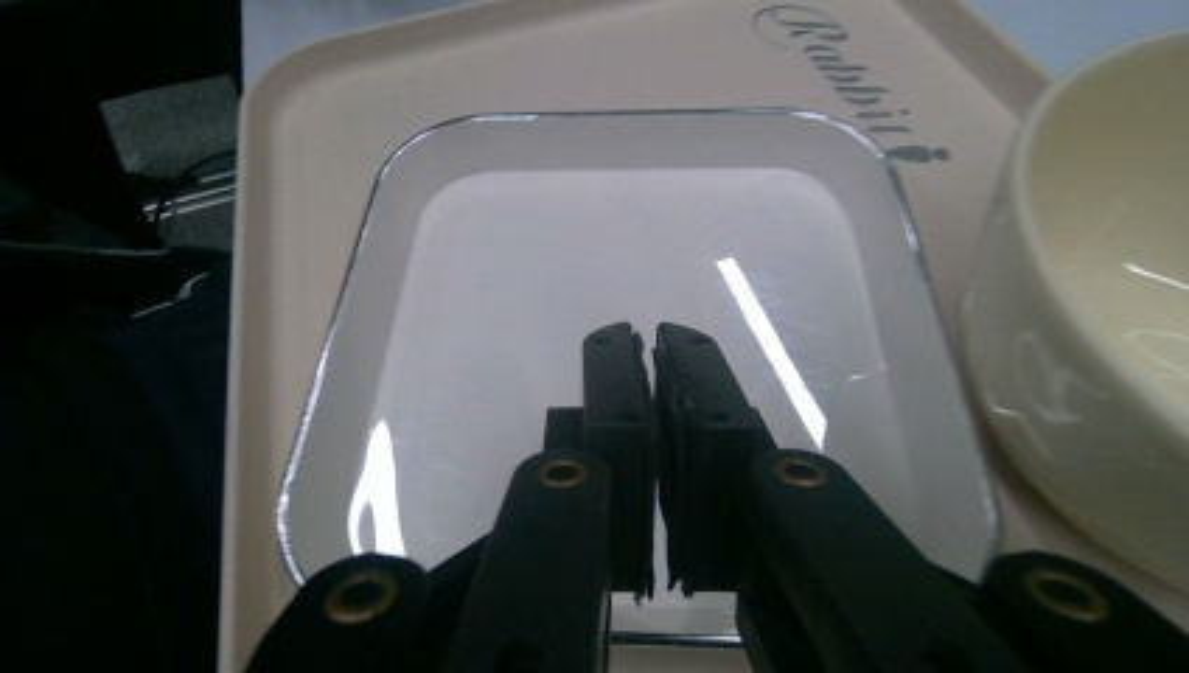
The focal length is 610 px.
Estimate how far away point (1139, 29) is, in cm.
23.2
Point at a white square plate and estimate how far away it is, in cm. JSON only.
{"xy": [562, 239], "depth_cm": 19.3}
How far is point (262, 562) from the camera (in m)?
0.142
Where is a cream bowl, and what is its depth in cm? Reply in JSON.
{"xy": [1109, 281], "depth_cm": 17.1}
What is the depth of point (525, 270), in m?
0.187
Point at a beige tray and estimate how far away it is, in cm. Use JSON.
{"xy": [323, 85], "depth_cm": 24.1}
